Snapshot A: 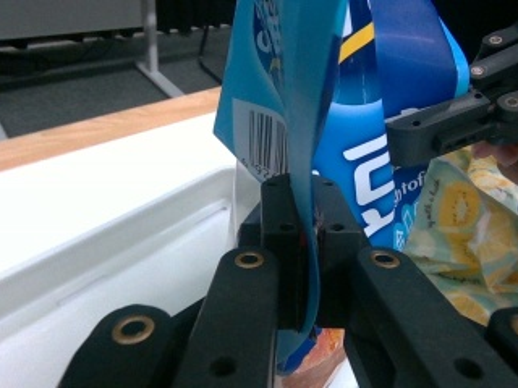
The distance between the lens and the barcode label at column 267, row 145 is 0.4 ft.
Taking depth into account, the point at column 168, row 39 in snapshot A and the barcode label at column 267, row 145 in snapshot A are 7.7 ft apart.
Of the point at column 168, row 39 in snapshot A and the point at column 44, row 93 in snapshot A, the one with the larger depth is the point at column 168, row 39 in snapshot A.
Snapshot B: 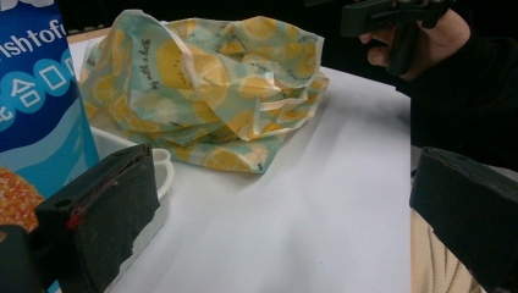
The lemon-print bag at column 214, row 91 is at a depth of 0.6 ft.
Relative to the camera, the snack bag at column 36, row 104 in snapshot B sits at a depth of 0.4 ft.
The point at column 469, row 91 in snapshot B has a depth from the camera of 0.9 ft.
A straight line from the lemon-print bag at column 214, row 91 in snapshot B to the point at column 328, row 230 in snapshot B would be 0.4 ft long.
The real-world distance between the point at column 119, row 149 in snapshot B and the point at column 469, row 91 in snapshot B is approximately 1.1 ft.
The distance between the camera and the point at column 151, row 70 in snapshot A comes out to 5.8 ft.
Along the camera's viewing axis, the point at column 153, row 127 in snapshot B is 0.7 ft out.
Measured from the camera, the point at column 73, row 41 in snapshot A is 6.3 ft away.
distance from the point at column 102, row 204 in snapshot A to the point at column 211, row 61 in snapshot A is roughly 6.2 ft
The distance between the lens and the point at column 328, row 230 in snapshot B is 0.6 ft.
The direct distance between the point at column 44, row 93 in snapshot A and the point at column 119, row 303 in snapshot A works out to 5.5 ft.
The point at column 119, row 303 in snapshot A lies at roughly 0.8 ft from the camera.
